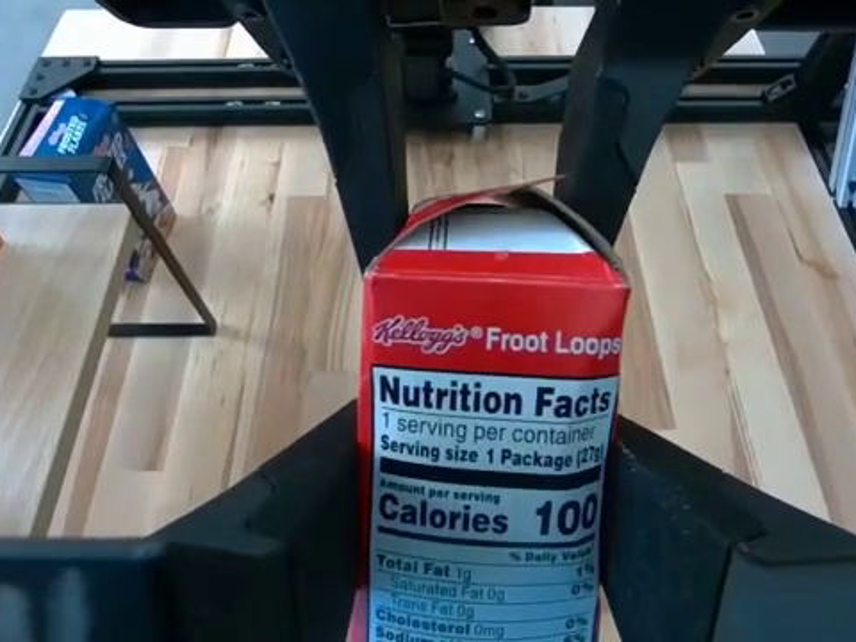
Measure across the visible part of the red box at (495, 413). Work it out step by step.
Physical size: about 3.6 cm
Endpoints: (360, 407), (613, 420)
Size in the image = sqrt((613 - 360)^2 + (420 - 407)^2) = 253 px
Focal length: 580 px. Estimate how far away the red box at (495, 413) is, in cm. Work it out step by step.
Depth = focal length * physical size / size in the image = 580 * 3.6 / 253 = 8.3 cm
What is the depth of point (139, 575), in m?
0.035
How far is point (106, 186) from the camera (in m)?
0.402
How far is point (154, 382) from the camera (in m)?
0.427
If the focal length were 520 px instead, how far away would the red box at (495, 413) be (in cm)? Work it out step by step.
Depth = focal length * physical size / size in the image = 520 * 3.6 / 253 = 7.4 cm
